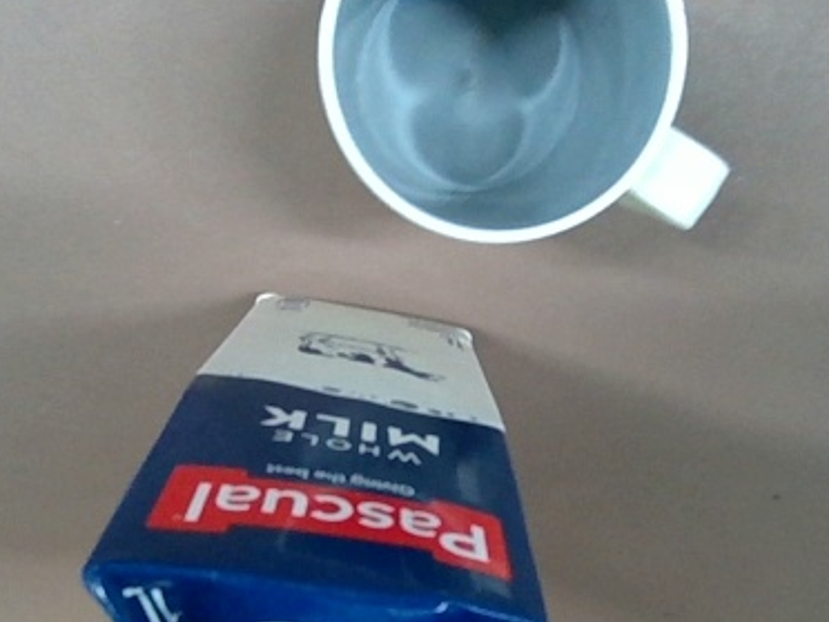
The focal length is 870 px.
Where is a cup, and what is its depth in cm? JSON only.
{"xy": [504, 47], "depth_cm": 27.6}
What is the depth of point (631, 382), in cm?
31.5
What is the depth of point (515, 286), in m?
0.306
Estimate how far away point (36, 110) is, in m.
0.292
